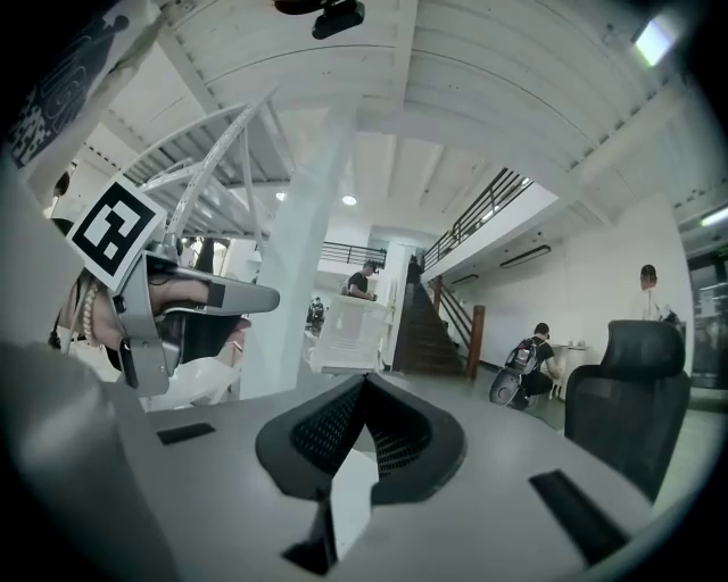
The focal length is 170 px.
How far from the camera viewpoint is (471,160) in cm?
275.9

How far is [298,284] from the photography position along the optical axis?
2.545 feet

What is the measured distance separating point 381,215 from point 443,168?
108.90 inches

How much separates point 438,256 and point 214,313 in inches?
214.82

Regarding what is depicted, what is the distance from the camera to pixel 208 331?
0.424 feet

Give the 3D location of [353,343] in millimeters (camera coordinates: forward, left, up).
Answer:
(1188, 90, -375)

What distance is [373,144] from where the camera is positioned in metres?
3.17

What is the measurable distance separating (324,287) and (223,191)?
18.029ft

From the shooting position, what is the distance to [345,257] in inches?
241.69

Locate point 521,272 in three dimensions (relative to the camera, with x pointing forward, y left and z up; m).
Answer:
(2.778, -3.162, 0.387)

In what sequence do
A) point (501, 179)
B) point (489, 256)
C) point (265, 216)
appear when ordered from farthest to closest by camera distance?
point (265, 216) > point (489, 256) > point (501, 179)

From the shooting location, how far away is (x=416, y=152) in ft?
10.22

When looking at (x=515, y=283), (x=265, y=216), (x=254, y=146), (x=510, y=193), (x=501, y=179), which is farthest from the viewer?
(x=265, y=216)

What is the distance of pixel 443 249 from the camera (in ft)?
15.59

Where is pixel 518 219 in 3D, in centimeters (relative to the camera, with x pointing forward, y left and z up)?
(188.6, -218.9, 102.8)

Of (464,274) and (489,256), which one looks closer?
(489,256)

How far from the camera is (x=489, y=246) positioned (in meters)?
2.60

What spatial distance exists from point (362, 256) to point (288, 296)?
18.315ft

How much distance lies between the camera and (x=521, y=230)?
1.95 m

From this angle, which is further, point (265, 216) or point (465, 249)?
point (265, 216)

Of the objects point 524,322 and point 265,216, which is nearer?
point 524,322

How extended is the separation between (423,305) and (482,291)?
1.59 metres

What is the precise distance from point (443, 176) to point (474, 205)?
1.08 metres
